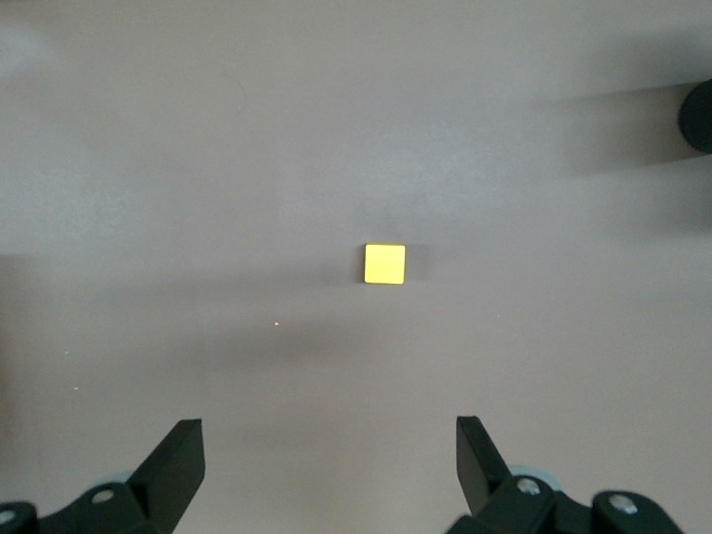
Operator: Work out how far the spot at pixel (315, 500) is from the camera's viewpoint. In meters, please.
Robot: 0.650
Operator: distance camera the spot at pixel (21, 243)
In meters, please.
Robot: 0.608
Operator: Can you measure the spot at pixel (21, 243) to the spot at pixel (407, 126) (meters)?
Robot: 0.569
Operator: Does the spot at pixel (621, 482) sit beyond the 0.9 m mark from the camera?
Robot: No.
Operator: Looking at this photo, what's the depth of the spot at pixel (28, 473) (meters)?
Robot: 0.655
